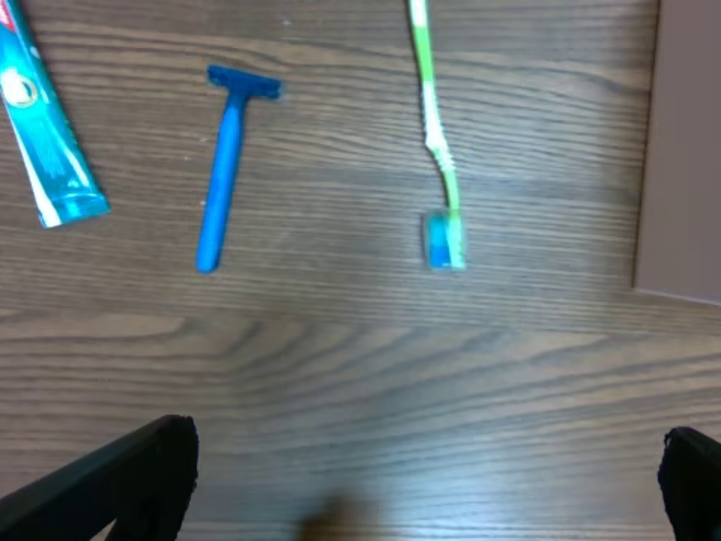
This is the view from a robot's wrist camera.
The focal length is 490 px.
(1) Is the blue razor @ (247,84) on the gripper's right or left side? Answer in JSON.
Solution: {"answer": "left"}
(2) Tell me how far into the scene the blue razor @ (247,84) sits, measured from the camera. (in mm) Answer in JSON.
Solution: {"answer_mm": 265}
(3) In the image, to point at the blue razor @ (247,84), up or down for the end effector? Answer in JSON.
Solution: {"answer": "up"}
